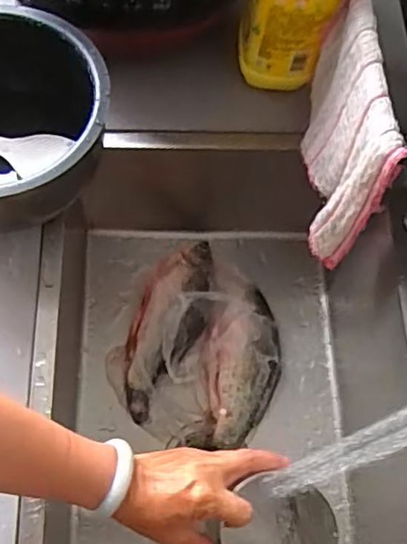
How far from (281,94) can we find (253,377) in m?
0.35

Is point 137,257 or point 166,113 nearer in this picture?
point 166,113

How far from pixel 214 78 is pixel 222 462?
1.514 ft

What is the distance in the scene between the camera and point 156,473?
47.9 centimetres

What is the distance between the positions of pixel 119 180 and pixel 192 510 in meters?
0.51

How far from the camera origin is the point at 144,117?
0.71 meters

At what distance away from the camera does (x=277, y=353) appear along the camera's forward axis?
78.1 cm

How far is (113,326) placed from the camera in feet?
2.58

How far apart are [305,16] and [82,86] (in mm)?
242

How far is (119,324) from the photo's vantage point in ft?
2.60

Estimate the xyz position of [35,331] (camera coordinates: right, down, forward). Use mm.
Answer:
(-176, 63, 582)

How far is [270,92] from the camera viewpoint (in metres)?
0.74

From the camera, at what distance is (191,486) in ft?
1.53

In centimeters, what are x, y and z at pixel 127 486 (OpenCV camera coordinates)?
(-6.3, 17.3, 45.8)

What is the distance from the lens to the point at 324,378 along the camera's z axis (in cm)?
79.8

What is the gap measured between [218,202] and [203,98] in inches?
6.94

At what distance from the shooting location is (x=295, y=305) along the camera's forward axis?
0.83 metres

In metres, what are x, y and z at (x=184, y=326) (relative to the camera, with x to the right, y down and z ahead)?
(-0.030, 0.074, 0.771)

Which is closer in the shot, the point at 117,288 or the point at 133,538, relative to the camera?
the point at 133,538

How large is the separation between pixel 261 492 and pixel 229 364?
172mm
